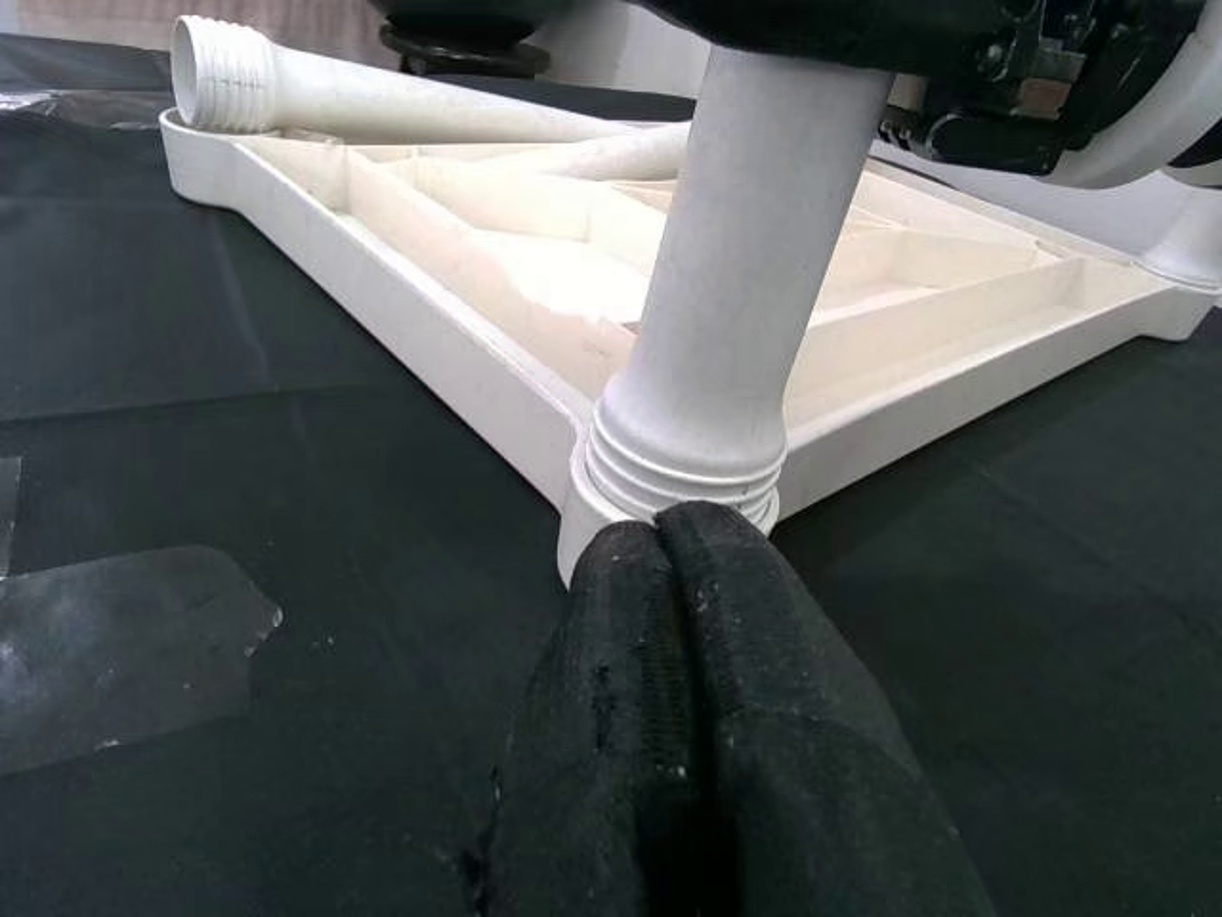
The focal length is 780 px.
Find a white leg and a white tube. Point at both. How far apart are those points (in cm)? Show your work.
White leg: at (690, 425), depth ≈ 14.5 cm
White tube: at (239, 85), depth ≈ 33.3 cm
Gap in the image plane ≈ 23.3 cm
Depth gap = 33.3 - 14.5 = 18.8 cm
Distance = √(gap in the image plane² + depth gap²) = √(23.3² + 18.8²) = 29.9 cm
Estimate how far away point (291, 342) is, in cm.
25.7
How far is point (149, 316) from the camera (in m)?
0.26
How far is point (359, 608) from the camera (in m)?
0.17
